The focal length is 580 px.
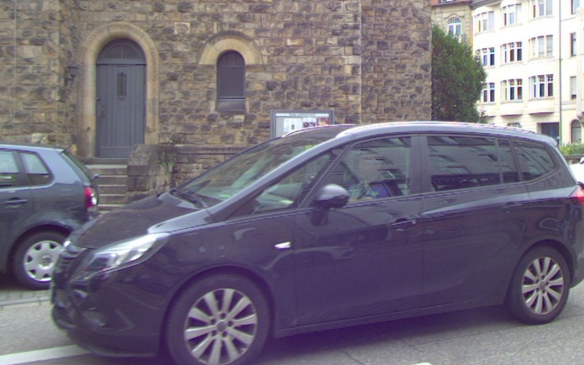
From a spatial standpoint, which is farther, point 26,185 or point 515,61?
point 515,61

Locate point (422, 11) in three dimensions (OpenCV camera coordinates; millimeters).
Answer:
(3808, -4786, 16418)

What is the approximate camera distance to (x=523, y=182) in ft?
15.9

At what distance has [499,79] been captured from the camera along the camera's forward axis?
55.8 m

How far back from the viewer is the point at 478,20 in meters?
58.0

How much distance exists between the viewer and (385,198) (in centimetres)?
425

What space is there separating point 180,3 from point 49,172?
8.25 meters

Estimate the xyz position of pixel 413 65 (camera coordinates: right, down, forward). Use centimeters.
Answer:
(355, -326, 1651)

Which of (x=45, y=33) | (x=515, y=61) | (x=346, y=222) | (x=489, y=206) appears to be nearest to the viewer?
(x=346, y=222)

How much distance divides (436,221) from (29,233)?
407 cm

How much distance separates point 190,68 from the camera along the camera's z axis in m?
13.6

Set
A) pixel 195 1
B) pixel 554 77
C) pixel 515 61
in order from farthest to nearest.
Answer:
pixel 515 61, pixel 554 77, pixel 195 1

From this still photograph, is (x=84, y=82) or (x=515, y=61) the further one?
(x=515, y=61)

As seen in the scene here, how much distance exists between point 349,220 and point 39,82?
10.6 meters

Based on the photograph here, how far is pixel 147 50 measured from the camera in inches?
534

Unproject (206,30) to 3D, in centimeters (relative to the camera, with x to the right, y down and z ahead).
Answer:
(-197, -340, 1346)

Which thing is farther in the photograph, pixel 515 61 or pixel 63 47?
pixel 515 61

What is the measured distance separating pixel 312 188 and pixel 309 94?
9.55 metres

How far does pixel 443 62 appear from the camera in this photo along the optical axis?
21609 millimetres

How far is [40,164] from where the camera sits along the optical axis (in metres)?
6.18

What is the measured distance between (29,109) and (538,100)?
48.1 meters

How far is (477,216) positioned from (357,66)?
932 cm

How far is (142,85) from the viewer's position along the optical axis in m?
13.8
